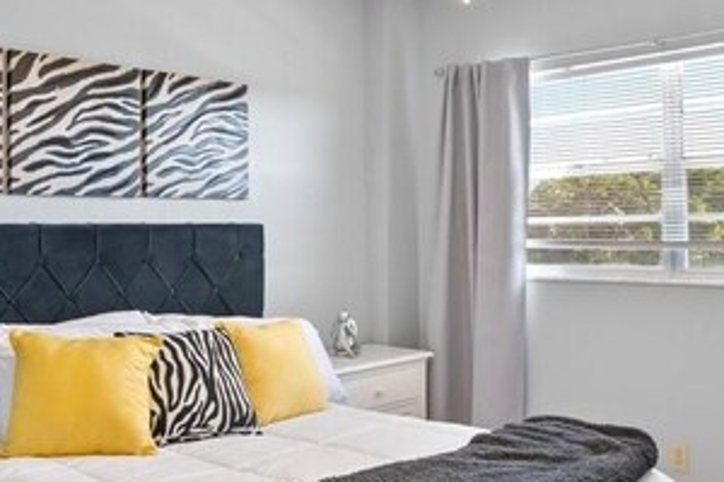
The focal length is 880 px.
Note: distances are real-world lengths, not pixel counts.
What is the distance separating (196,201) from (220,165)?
202mm

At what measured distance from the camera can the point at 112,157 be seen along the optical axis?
11.6 ft

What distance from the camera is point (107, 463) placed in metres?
2.48

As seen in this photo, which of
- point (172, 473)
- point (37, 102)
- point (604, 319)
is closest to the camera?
point (172, 473)

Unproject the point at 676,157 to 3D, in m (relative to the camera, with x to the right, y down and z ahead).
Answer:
(1.36, -0.36, 3.76)

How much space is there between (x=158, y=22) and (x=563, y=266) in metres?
2.13

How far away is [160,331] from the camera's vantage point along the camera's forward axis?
3.13 metres

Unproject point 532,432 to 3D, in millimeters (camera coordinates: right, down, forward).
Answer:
(496, 557, 2565)

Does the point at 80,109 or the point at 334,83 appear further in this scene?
the point at 334,83

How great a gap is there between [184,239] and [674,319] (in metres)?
2.10

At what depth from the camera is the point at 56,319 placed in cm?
325

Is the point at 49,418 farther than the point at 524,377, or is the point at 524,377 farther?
the point at 524,377

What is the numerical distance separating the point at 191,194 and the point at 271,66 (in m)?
0.78

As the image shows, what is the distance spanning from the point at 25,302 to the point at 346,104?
1.98 m

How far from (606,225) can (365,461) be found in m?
1.99

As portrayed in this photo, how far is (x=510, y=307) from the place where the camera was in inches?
164

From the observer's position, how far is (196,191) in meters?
3.83

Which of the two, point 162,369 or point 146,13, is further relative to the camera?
point 146,13

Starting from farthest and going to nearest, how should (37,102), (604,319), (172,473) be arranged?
(604,319) → (37,102) → (172,473)

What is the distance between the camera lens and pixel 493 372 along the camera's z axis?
165 inches

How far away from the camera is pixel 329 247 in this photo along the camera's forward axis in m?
4.42

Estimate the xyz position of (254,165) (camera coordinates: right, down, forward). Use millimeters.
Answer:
(-501, -357, 4095)

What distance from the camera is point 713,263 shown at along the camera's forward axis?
365cm
